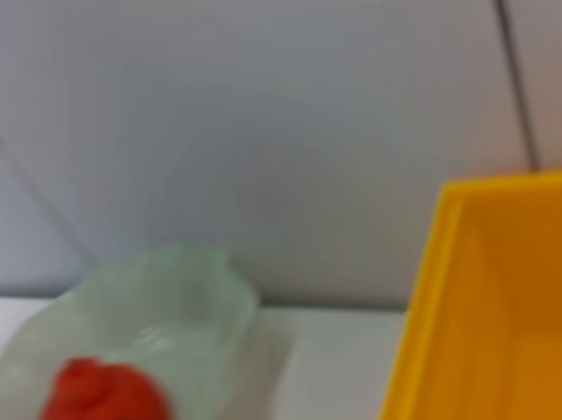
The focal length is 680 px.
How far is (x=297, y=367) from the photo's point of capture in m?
0.468

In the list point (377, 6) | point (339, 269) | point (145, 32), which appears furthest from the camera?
point (339, 269)

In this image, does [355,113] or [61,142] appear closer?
[355,113]

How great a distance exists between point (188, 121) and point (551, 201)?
22.5 centimetres

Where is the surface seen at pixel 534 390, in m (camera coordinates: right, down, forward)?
(0.142, 0.101, 0.381)

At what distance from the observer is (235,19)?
373 millimetres

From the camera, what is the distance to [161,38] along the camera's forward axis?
0.404 m

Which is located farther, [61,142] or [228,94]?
[61,142]

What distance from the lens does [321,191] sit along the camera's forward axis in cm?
43.7

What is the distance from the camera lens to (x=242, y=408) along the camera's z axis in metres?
0.461

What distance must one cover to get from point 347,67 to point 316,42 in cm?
2.1

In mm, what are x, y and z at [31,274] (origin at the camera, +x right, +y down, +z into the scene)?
(-234, 61, 661)

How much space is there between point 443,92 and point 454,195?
5.9 cm

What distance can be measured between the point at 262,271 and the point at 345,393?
0.123 metres

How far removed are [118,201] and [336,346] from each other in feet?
0.657

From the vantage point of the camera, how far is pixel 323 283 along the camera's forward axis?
1.632 ft

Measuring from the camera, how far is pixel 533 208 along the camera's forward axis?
0.357 metres

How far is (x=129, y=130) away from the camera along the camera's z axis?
469 mm

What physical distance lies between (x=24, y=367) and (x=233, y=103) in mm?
257

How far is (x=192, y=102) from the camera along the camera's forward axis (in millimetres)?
429

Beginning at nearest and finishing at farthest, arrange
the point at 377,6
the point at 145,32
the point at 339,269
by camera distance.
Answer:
the point at 377,6 → the point at 145,32 → the point at 339,269

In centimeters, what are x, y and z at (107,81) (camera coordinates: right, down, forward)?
(-11.0, -8.2, 44.5)
